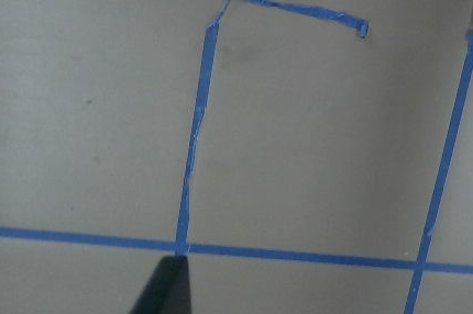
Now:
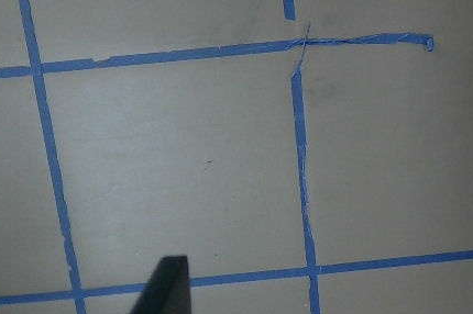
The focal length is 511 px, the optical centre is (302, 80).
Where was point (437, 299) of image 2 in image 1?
[306, 301]
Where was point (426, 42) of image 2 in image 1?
[360, 27]
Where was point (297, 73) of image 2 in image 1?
[214, 25]
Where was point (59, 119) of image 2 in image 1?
out of view
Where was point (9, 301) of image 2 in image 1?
out of view
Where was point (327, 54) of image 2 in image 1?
[252, 13]
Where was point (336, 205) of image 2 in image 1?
[222, 181]
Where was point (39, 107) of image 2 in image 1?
out of view
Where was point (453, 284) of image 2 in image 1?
[326, 289]
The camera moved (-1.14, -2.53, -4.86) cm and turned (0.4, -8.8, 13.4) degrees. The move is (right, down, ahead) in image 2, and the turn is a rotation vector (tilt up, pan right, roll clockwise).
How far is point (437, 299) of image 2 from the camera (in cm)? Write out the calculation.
Match in image 1: (306, 301)
Lens distortion: small
With the camera's turn undone = (306, 301) rotated by (-0.4, 8.8, -13.4) degrees = (438, 294)
Shift in y = 294 - 299 = -5 px, too small to triangulate
Depth by eye ~ 54.8 cm
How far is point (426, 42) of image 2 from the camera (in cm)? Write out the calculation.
Match in image 1: (360, 27)
Lens distortion: small
With the camera's turn undone = (360, 27) rotated by (-0.4, 8.8, -13.4) degrees = (427, 8)
Shift in y = 8 - 42 = -34 px
Pixels from centre = 8 - 80 = -72 px
Depth = (focal length * move down - pixels from centre * move ahead) / shift = (511 * (-2.53) - (-72) * (-4.86)) / (-34) = (-1292.83 - 349.92) / (-34) = -1642.75 / (-34) = 48.3 cm
